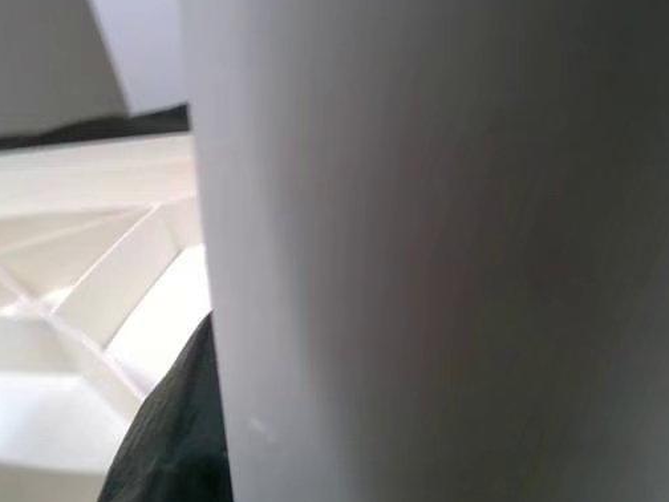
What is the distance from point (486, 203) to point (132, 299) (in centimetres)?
24.7

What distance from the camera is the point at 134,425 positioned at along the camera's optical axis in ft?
0.221

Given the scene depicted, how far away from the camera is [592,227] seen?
4.3cm

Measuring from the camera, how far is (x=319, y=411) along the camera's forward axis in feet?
0.175

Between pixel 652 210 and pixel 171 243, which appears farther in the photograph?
pixel 171 243

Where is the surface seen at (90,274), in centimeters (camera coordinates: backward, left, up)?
(-26.4, 12.1, -1.1)

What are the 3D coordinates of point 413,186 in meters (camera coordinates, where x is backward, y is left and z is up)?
(-0.042, -0.006, 0.005)

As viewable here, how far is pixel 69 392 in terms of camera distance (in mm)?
209

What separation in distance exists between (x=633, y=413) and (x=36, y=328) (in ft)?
0.809

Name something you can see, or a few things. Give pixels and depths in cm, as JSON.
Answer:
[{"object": "leg", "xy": [469, 243], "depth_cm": 4.3}]

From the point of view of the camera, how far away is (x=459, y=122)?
40mm

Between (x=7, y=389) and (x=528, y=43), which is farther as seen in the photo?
(x=7, y=389)

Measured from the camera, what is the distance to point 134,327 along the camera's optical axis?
243 millimetres

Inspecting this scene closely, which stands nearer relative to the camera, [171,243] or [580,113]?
[580,113]

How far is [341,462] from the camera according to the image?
0.183 ft

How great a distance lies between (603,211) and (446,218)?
0.012 metres

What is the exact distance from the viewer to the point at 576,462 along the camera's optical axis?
5.4 centimetres

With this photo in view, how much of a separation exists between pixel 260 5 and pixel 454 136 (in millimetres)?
17
